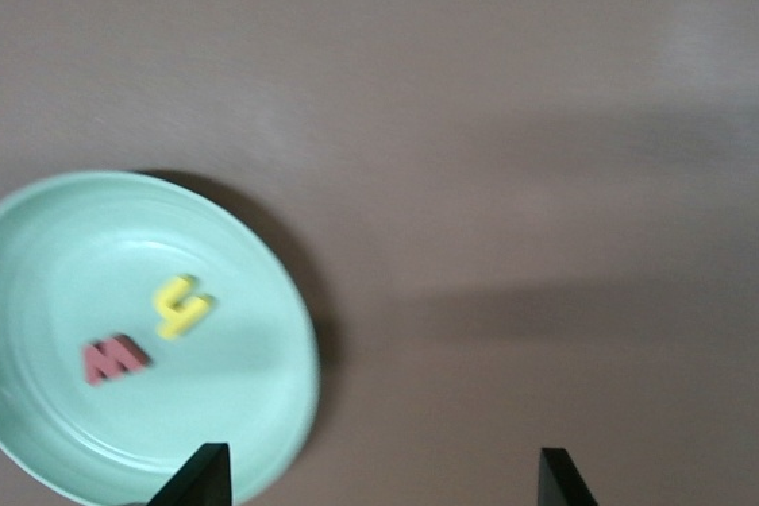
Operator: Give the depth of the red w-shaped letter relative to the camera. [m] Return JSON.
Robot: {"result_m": 0.294}
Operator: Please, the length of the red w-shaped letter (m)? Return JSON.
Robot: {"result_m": 0.034}
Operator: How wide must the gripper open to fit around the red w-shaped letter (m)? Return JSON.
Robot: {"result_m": 0.023}
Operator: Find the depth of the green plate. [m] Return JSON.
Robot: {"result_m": 0.295}
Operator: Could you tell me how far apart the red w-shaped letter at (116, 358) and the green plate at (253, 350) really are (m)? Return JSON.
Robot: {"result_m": 0.078}
